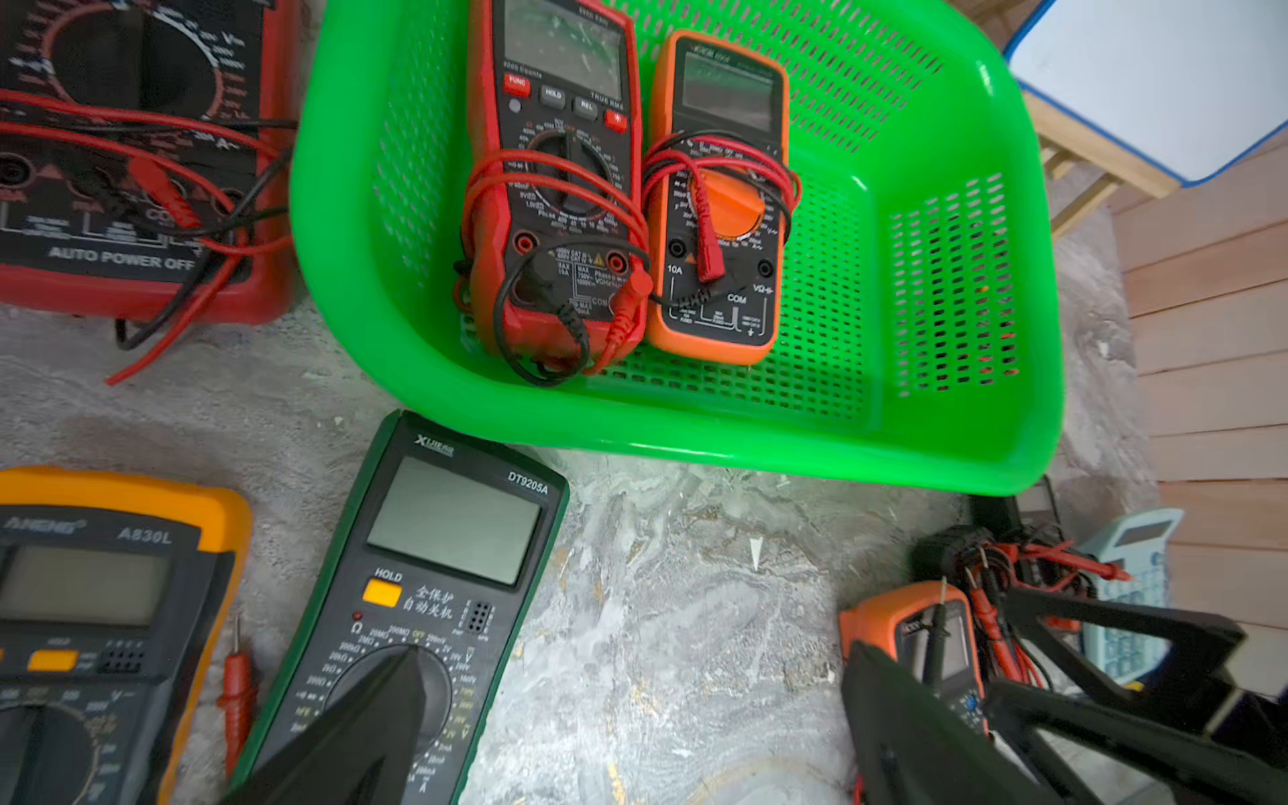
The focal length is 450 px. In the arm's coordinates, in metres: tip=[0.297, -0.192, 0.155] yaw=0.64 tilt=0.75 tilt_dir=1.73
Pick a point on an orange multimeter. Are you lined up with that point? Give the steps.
Orange multimeter: at (718, 209)
Going straight down, the gripper lands at: (529, 580)
Offset right in the image ≈ 0.087 m
Offset up in the image ≈ 0.174 m
Image right, in the arm's axes = (cos(yaw), sin(yaw)) = (cos(0.64), sin(0.64)) = (0.802, 0.597)
Image up, in the arm's axes = (-sin(yaw), cos(yaw)) = (-0.597, 0.802)
Move = offset right × image right + offset up × image up = 0.087 × (0.802, 0.597) + 0.174 × (-0.597, 0.802) = (-0.034, 0.191) m
New position = tip + move = (0.297, -0.192) + (-0.034, 0.191) = (0.263, -0.001) m
Distance to move = √((-0.034)² + 0.191²) = 0.194 m
Lined up (within 0.02 m)? 0.194 ≥ 0.02, so no
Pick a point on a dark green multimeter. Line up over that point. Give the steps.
Dark green multimeter: at (433, 557)
Going straight down, the gripper lands at: (529, 580)
Offset right in the image ≈ -0.040 m
Offset up in the image ≈ 0.011 m
Image right, in the arm's axes = (cos(yaw), sin(yaw)) = (cos(0.64), sin(0.64)) = (0.802, 0.597)
Image up, in the arm's axes = (-sin(yaw), cos(yaw)) = (-0.597, 0.802)
Move = offset right × image right + offset up × image up = -0.040 × (0.802, 0.597) + 0.011 × (-0.597, 0.802) = (-0.039, -0.015) m
New position = tip + move = (0.297, -0.192) + (-0.039, -0.015) = (0.258, -0.207) m
Distance to move = √((-0.039)² + (-0.015)²) = 0.042 m
Lined up before the move (within 0.02 m)? 0.042 ≥ 0.02, so no
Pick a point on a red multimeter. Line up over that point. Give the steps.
Red multimeter: at (559, 209)
Going straight down, the gripper lands at: (529, 580)
Offset right in the image ≈ -0.001 m
Offset up in the image ≈ 0.143 m
Image right, in the arm's axes = (cos(yaw), sin(yaw)) = (cos(0.64), sin(0.64)) = (0.802, 0.597)
Image up, in the arm's axes = (-sin(yaw), cos(yaw)) = (-0.597, 0.802)
Move = offset right × image right + offset up × image up = -0.001 × (0.802, 0.597) + 0.143 × (-0.597, 0.802) = (-0.086, 0.114) m
New position = tip + move = (0.297, -0.192) + (-0.086, 0.114) = (0.211, -0.078) m
Distance to move = √((-0.086)² + 0.114²) = 0.143 m
Lined up before the move (within 0.02 m)? 0.143 ≥ 0.02, so no
